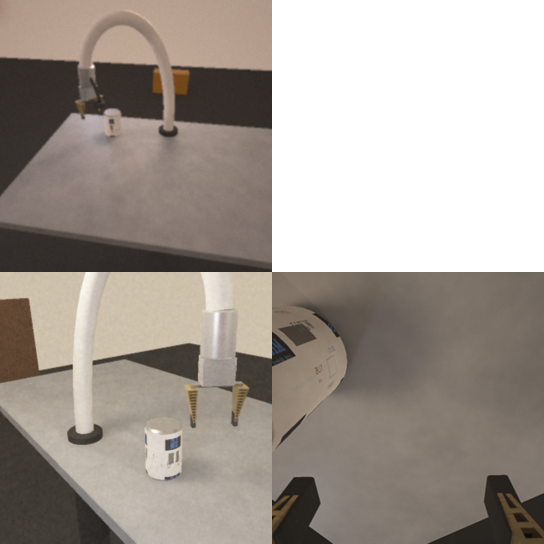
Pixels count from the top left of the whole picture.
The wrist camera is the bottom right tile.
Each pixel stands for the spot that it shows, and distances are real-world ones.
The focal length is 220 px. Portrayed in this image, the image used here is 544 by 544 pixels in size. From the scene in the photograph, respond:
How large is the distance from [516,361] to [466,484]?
0.145 m

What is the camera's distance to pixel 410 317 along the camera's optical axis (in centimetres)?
17.0

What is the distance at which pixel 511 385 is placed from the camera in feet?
0.621

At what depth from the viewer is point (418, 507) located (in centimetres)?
26.7

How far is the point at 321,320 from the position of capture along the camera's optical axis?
0.545 feet

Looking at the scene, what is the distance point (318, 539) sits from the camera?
1827 millimetres

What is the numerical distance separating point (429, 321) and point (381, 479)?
0.173 metres

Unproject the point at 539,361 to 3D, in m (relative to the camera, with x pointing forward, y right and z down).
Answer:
(0.178, 0.113, -0.040)

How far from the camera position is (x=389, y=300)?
0.545 feet

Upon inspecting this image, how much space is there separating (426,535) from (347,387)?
219mm

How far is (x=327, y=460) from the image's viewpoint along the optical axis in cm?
24.2

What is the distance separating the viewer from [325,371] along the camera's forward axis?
0.477 ft

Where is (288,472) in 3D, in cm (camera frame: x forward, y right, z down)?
(25.2, -12.9, 6.9)

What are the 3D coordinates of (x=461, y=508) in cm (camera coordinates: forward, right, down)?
(26.3, 6.5, 12.0)

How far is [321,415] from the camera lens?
21.7cm

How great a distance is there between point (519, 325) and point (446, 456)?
0.465ft
